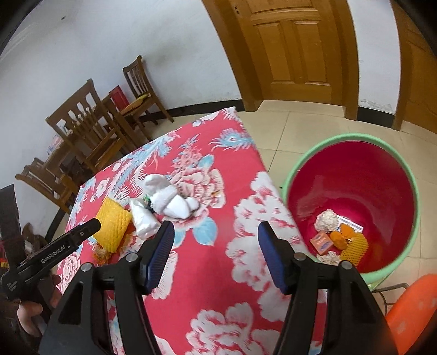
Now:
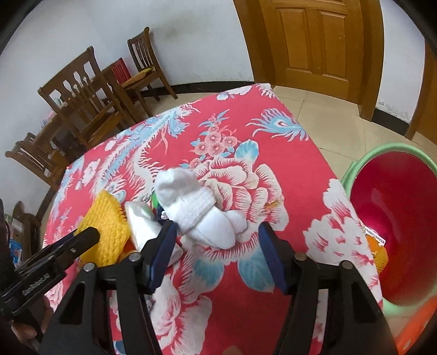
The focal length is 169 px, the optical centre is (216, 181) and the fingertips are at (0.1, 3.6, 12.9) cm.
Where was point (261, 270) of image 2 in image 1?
[206, 231]
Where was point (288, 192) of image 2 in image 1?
[227, 184]
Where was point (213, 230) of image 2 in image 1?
[176, 207]
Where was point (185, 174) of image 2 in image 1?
[159, 177]
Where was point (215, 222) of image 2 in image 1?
[177, 203]
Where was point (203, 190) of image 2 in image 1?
[171, 185]
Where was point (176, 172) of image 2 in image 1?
[154, 175]
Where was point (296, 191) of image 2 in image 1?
[233, 182]
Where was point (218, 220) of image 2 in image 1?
[179, 202]
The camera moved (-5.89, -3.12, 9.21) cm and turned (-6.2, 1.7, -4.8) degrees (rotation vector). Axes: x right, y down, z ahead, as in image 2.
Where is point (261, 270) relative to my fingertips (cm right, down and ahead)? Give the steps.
Match in image 1: (206, 231)
Lens distortion: too large to triangulate
Depth ≈ 11.7 cm
Right of the camera ≈ 3.5 cm
Down from the camera ≈ 7.1 cm
From the fingertips = (right, down, depth) − fingertips = (3.5, 7.1, 11.7) − (0.1, 3.6, 12.9) = (3.4, 3.5, -1.2) cm
Is that point where the fingertips would close? no
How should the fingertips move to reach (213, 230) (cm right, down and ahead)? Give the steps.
Match in image 1: (176, 207)
Lens distortion: small
With the camera's turn undone = (176, 207) rotated by (6.2, -1.7, 4.8) degrees = (170, 185)
Shift in y = 185 − 230 = -45 px
Pixels from centre = 185 − 181 = 4 px
Depth = (focal length × move down − pixels from centre × move ahead) ÷ shift = (169 × (-3.12) − 4 × 9.21) ÷ (-45) = (-527.28 − 36.84) ÷ (-45) = -564.12 ÷ (-45) = 12.5 cm
Right of the camera = (x − centre x) × depth ÷ focal length = (213 − 216) × 12.5 ÷ 169 = -0.2 cm
Down from the camera = (y − centre y) × depth ÷ focal length = (230 − 181) × 12.5 ÷ 169 = 3.6 cm
From the fingertips = (right, down, depth) − fingertips = (-0.2, 3.6, 12.5) − (0.1, 3.6, 12.9) = (-0.3, 0.0, -0.4) cm
Is that point where the fingertips would close? yes
